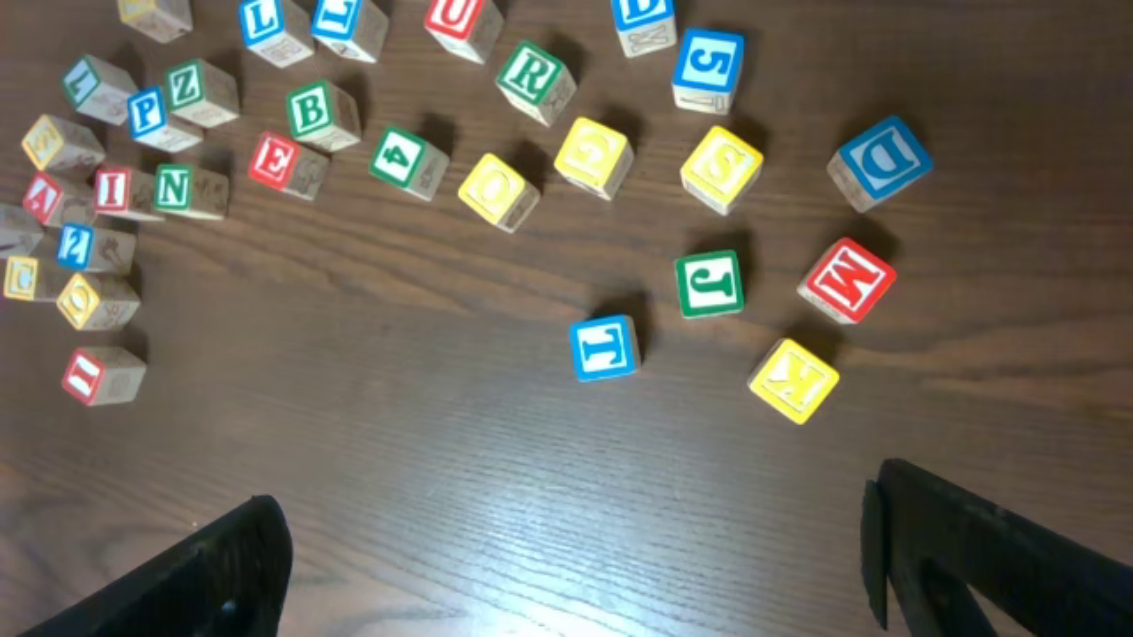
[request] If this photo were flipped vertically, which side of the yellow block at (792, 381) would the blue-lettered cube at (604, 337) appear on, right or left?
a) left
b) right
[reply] a
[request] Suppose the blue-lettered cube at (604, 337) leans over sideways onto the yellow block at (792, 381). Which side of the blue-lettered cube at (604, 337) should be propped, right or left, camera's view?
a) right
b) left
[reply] a
